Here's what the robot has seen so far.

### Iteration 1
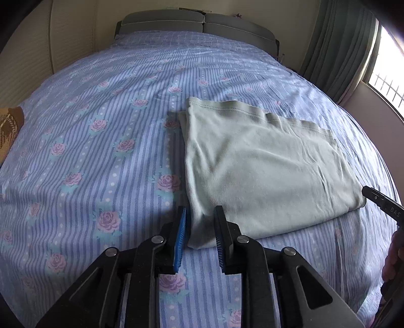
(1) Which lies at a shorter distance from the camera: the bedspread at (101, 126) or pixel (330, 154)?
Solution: The bedspread at (101, 126).
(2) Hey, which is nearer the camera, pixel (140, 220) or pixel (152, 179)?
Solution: Pixel (140, 220).
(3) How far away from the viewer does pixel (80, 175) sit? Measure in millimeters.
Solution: 125 millimeters.

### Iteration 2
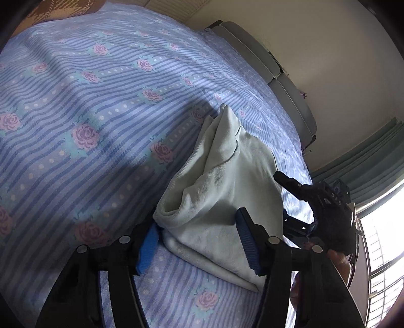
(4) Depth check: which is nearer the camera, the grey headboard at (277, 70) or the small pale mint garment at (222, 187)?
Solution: The small pale mint garment.
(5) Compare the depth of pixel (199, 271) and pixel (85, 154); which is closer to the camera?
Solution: Pixel (85, 154).
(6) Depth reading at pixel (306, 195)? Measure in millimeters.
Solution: 160 millimeters.
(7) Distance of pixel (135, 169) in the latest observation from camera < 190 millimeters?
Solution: Yep.
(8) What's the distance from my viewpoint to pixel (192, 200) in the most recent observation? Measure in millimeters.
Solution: 98 millimeters.
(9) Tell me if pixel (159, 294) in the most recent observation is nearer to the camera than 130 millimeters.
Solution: Yep.
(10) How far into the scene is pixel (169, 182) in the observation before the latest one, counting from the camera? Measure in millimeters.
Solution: 141 millimeters.
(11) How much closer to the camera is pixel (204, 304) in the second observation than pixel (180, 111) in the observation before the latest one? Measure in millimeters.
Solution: 118 millimeters.
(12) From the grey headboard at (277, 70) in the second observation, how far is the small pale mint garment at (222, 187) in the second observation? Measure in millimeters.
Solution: 1924 millimeters.
